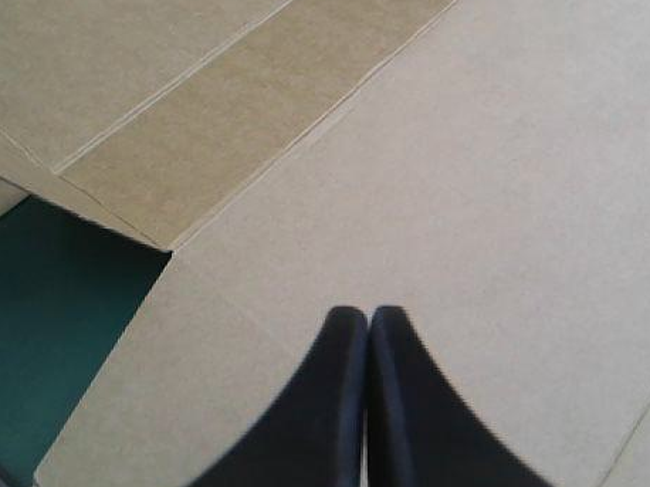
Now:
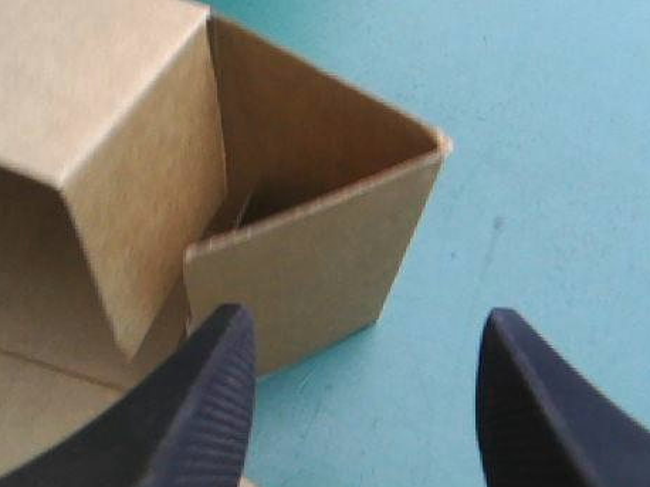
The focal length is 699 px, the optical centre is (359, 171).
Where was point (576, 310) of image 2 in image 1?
out of view
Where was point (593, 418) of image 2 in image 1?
on the gripper
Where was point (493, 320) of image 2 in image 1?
on the gripper
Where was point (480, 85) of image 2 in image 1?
out of view
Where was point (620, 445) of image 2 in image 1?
on the gripper
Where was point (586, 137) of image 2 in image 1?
out of view
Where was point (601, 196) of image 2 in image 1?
out of view
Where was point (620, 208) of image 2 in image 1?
out of view
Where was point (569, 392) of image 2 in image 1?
on the gripper
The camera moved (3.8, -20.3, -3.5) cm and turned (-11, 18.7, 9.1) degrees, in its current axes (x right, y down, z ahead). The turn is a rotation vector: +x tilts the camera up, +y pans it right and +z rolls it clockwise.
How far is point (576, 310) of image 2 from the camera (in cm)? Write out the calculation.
In image 1: out of view, so can't triangulate
Estimated depth ≈ 42.2 cm
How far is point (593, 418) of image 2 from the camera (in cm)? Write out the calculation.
In image 1: it moves with the camera, so can't triangulate
Estimated depth ≈ 8.5 cm
